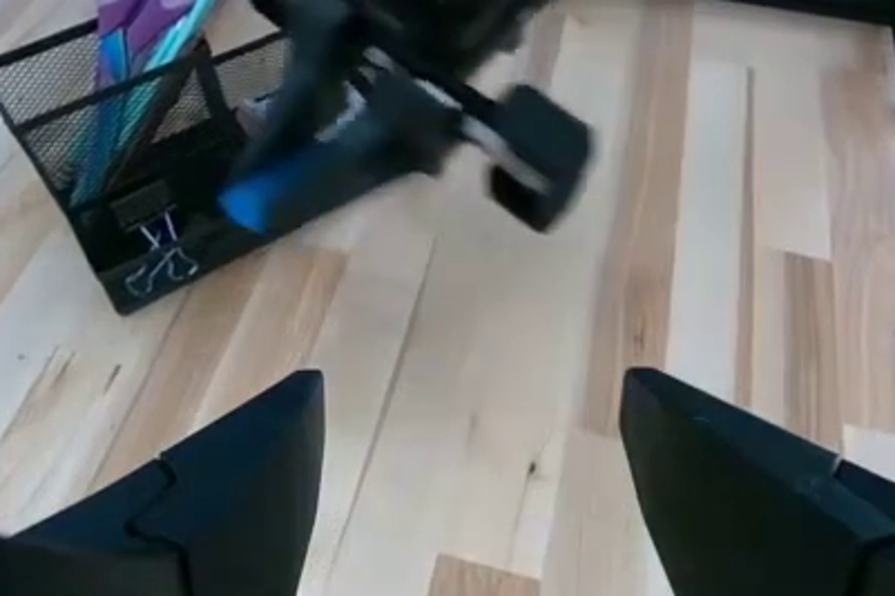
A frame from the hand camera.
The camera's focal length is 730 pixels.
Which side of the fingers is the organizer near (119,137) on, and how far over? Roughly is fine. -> Left: 161 millimetres
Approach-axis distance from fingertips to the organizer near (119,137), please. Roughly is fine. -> 273 millimetres
